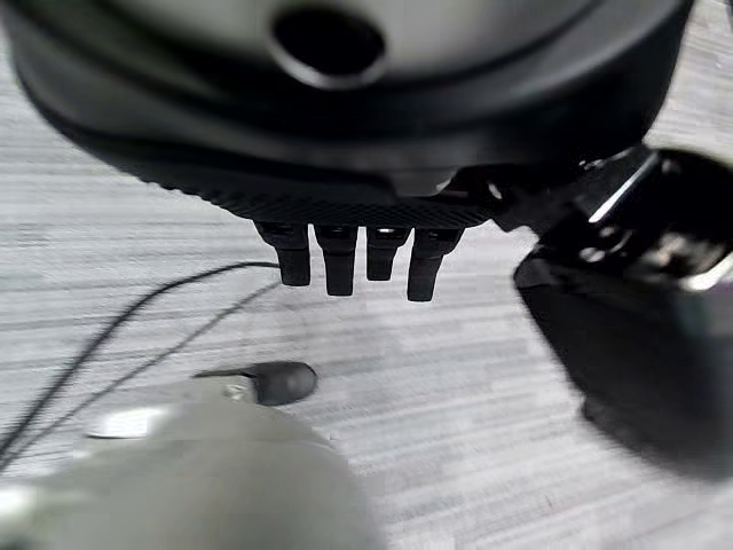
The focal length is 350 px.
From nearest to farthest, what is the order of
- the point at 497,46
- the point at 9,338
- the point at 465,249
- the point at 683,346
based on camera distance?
1. the point at 497,46
2. the point at 683,346
3. the point at 9,338
4. the point at 465,249

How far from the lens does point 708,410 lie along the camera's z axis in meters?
0.074

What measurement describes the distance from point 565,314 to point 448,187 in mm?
46

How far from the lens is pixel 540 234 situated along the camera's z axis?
0.090 meters

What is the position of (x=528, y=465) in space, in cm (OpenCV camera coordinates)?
(29.0, 35.6, 69.2)

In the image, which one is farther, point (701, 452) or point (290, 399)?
point (290, 399)

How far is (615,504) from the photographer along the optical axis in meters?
0.760

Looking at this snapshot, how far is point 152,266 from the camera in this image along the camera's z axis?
0.529 meters

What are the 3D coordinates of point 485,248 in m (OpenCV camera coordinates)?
(0.206, -0.080, 0.699)

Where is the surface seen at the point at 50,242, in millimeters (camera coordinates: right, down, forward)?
(-484, -66, 500)

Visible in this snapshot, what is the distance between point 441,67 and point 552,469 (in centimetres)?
84.8

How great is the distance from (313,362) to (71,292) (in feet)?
1.193

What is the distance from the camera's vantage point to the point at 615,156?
0.249 feet

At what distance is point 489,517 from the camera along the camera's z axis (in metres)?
0.658

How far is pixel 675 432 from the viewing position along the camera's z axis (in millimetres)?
81

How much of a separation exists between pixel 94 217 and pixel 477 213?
635mm

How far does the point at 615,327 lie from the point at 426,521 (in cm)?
67.8

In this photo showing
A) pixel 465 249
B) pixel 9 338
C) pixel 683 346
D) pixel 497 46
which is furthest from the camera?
pixel 465 249

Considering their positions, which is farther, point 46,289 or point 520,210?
point 46,289

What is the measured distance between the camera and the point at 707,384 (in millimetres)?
72

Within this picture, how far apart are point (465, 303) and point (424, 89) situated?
2.119 feet

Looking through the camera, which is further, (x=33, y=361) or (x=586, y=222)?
(x=33, y=361)

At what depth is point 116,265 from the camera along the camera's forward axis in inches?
20.42
